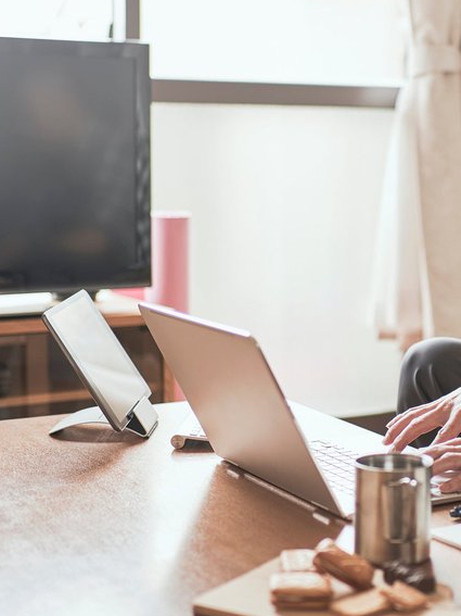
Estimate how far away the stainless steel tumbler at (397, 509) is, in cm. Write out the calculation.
Endpoints: (391, 452), (391, 565)
Physical size ≈ 9.8 cm
Apparent size = 565 − 452 = 113 px
Focal length ≈ 1160 px
Distance from the camera = focal length × physical size / apparent size = 1160 × 9.8 / 113 = 100.6 cm
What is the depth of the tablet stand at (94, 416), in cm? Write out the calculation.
Endpoints: (50, 434), (157, 416)
Physical size ≈ 15.3 cm
Apparent size = √((157 − 50)² + (434 − 416)²) = 109 px
Distance from the camera = focal length × physical size / apparent size = 1160 × 15.3 / 109 = 162.8 cm
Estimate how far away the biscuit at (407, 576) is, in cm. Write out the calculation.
Endpoints: (384, 579), (435, 576)
Physical size ≈ 4.3 cm
Apparent size = √((435 − 384)² + (579 − 576)²) = 51 px
Distance from the camera = focal length × physical size / apparent size = 1160 × 4.3 / 51 = 97.8 cm
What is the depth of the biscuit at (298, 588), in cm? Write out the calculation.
Endpoints: (269, 590), (334, 590)
Physical size ≈ 5.1 cm
Apparent size = 334 − 269 = 65 px
Distance from the camera = focal length × physical size / apparent size = 1160 × 5.1 / 65 = 91.0 cm
